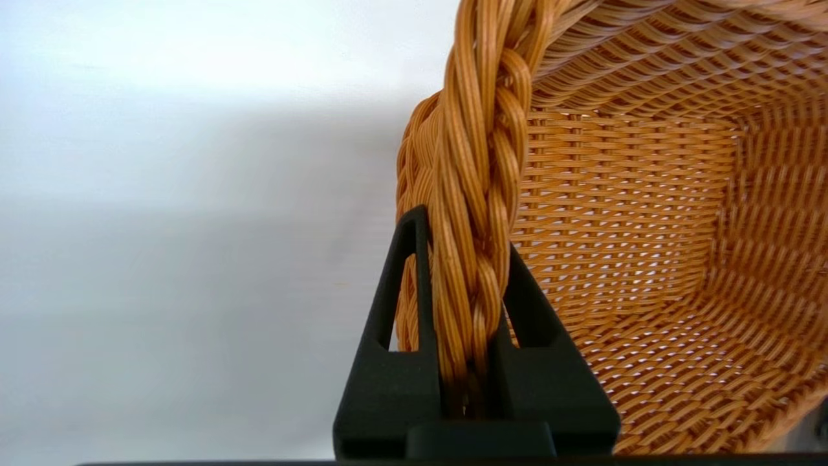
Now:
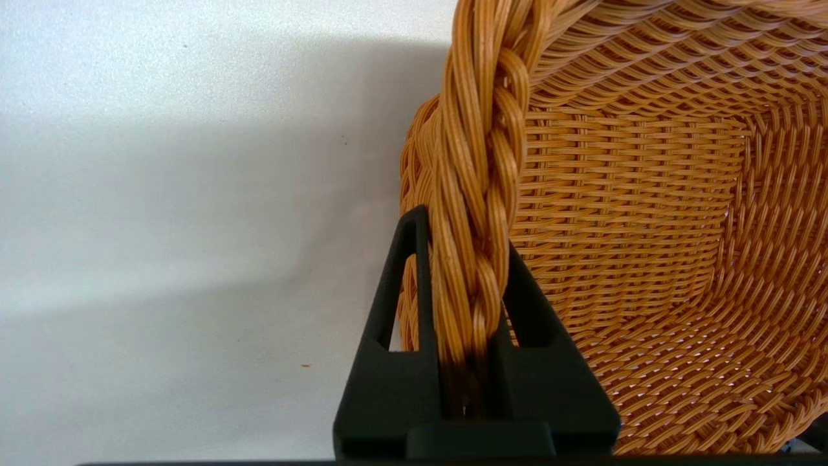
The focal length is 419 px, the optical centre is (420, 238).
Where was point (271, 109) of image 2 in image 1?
[345, 112]
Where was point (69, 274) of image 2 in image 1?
[224, 186]
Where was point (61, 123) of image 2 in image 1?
[242, 100]
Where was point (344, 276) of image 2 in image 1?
[370, 224]
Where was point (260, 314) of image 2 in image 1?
[318, 237]
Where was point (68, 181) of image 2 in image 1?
[237, 132]
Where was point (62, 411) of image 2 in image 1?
[199, 274]
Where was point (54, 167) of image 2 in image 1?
[233, 123]
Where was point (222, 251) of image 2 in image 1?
[305, 191]
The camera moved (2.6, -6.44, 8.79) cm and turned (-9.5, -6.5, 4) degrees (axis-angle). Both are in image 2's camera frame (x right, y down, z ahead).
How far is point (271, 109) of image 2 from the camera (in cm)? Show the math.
Match in image 1: (345, 112)
Lens distortion: small
Without the rotation = (345, 112) rotated by (9.5, 6.5, -4) degrees = (379, 39)
Parallax in x = 379 − 271 = 108 px
Pixels from centre = 379 − 420 = -41 px
Depth = (focal length × move right − pixels from centre × move ahead) ÷ parallax = (419 × 2.6 − (-41) × 8.79) ÷ 108 = (1089.4 − (-360.39)) ÷ 108 = 1449.79 ÷ 108 = 13.4 cm
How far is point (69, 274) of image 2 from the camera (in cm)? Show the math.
Match in image 1: (224, 186)
Lens distortion: small
Without the rotation = (224, 186) rotated by (9.5, 6.5, -4) degrees = (269, 130)
Parallax in x = 269 − 69 = 200 px
Pixels from centre = 269 − 420 = -151 px
Depth = (focal length × move right − pixels from centre × move ahead) ÷ parallax = (419 × 2.6 − (-151) × 8.79) ÷ 200 = (1089.4 − (-1327.29)) ÷ 200 = 2416.69 ÷ 200 = 12.1 cm
